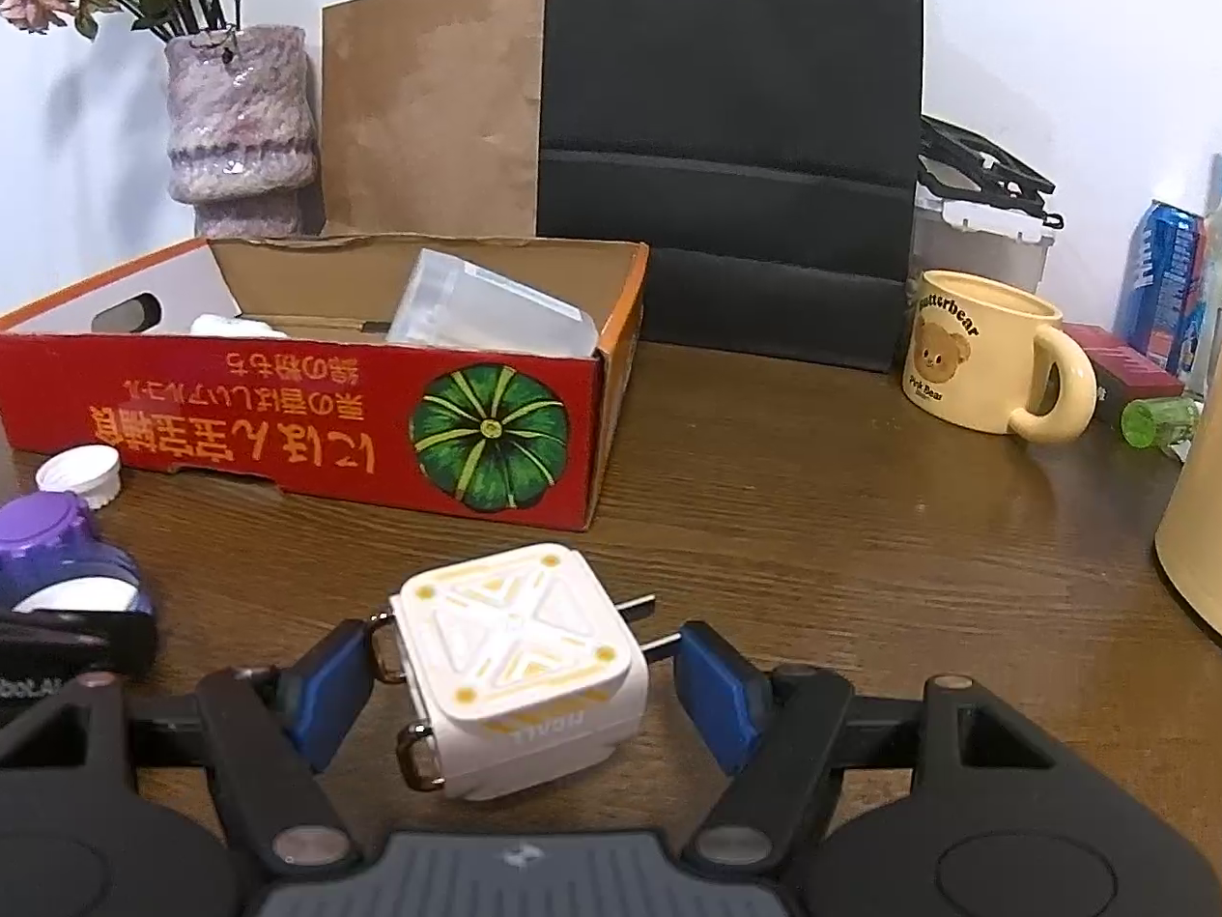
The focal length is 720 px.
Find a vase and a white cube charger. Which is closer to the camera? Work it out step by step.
Vase: at (240, 126), depth ≈ 50.2 cm
White cube charger: at (520, 662), depth ≈ 11.9 cm
Comparison: 11.9 < 50.2
Answer: white cube charger
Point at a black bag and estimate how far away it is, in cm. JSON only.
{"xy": [727, 135], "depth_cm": 41.9}
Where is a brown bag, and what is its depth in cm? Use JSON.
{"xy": [433, 106], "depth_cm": 50.5}
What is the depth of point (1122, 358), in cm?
40.5
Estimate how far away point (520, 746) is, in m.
0.115
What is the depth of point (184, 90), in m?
0.485
